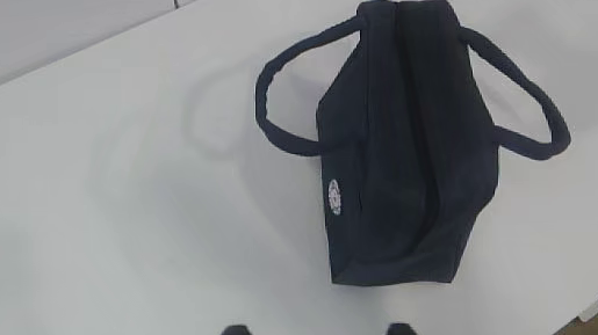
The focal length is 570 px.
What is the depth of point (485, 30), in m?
0.70
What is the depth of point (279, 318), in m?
0.54
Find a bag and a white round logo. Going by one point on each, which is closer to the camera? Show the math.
Bag: pixel (411, 140), depth ~ 42.6 cm
White round logo: pixel (333, 188), depth ~ 53.6 cm
Depths: 42.6 < 53.6
Answer: bag
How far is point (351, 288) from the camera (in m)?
0.55
